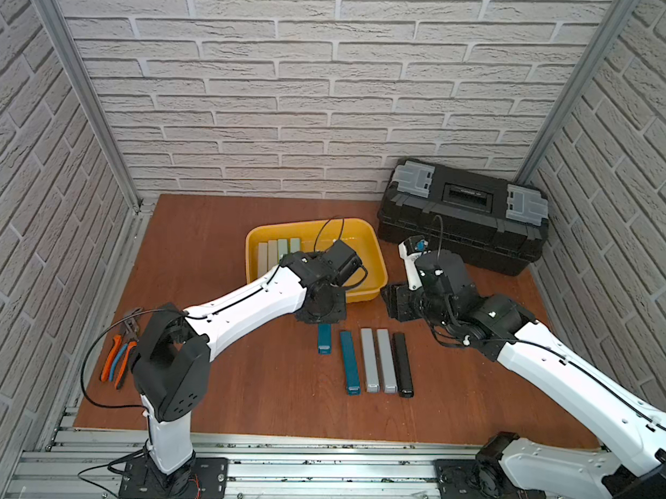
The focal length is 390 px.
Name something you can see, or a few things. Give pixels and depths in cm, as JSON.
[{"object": "aluminium front mounting rail", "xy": [78, 472], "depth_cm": 65.8}, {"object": "black plastic toolbox", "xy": [486, 222], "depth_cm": 96.4}, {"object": "orange handled pliers", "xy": [117, 340], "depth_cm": 91.9}, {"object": "black bar", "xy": [405, 386], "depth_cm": 85.8}]
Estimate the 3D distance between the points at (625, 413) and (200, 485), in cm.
69.0
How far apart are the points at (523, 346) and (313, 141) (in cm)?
78.3
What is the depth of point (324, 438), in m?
0.81
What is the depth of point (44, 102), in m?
0.83
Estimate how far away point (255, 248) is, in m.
1.07
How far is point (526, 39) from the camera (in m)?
0.88
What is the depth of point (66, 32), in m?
0.86
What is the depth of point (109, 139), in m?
1.06
